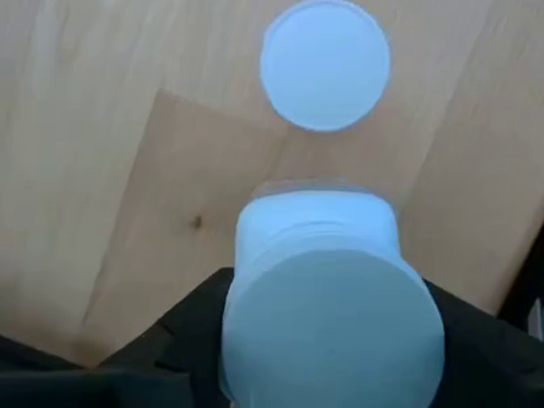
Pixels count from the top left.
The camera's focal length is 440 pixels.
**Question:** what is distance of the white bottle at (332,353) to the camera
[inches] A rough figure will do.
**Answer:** approximately 3 in

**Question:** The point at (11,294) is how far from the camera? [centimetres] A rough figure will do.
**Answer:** approximately 16 cm

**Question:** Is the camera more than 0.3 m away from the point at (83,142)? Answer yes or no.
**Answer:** no

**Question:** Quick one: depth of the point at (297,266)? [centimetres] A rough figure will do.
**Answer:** approximately 7 cm

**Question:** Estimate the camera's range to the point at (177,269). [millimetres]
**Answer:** approximately 159 mm

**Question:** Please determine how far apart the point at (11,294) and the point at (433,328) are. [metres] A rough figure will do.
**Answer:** approximately 0.16 m

